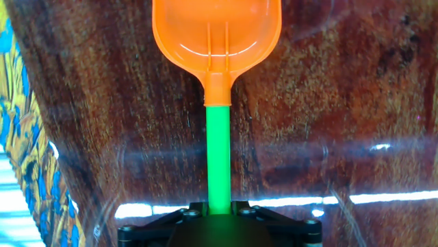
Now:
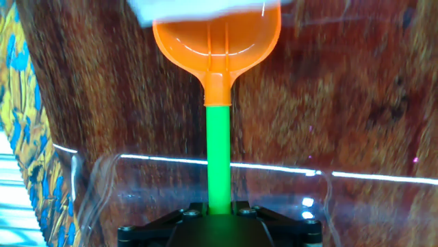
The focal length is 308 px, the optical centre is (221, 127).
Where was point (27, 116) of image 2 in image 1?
[15, 104]
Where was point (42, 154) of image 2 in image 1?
[35, 147]
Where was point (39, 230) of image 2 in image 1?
[40, 239]
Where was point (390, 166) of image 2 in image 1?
[407, 116]
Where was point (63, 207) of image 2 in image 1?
[63, 208]
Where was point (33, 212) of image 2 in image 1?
[31, 216]
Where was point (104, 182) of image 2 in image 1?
[105, 172]
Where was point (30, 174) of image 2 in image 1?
[24, 173]
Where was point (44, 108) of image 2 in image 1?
[33, 94]
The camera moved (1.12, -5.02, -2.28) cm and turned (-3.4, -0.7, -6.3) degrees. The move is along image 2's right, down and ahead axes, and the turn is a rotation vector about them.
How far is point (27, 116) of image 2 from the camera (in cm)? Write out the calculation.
In image 1: (15, 104)
Lens distortion: small
Without the rotation = (15, 104) rotated by (3.4, 0.7, 6.3) degrees = (23, 63)
Shift in y = 63 - 116 = -53 px
Pixels from centre = 63 - 127 = -64 px
Depth = (focal length * move down - pixels from centre * move ahead) / shift = (308 * (-5.02) - (-64) * (-2.28)) / (-53) = (-1546.16 - 145.92) / (-53) = -1692.08 / (-53) = 31.9 cm
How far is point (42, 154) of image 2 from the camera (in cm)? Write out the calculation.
In image 1: (35, 147)
Lens distortion: small
Without the rotation = (35, 147) rotated by (3.4, 0.7, 6.3) degrees = (40, 108)
Shift in y = 108 - 154 = -46 px
Pixels from centre = 108 - 127 = -19 px
Depth = (focal length * move down - pixels from centre * move ahead) / shift = (308 * (-5.02) - (-19) * (-2.28)) / (-46) = (-1546.16 - 43.32) / (-46) = -1589.48 / (-46) = 34.6 cm
